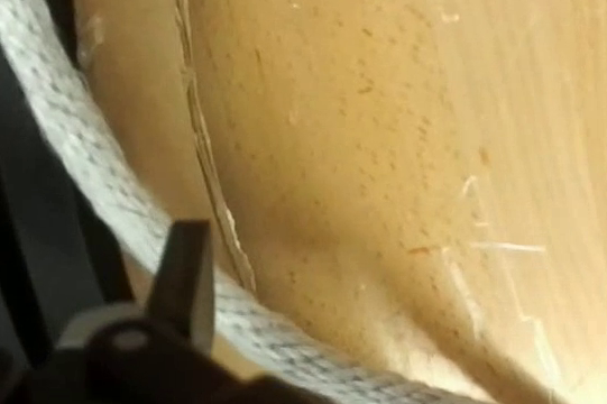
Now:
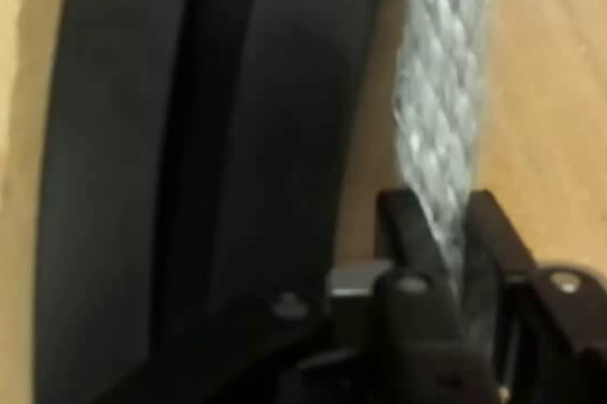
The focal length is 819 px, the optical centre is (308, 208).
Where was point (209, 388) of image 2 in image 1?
on the gripper
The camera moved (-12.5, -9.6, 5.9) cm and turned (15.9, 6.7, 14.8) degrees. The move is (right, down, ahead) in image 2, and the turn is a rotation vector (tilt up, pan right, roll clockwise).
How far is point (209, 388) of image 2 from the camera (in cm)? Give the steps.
In image 1: it moves with the camera, so can't triangulate
Depth ≈ 10.6 cm
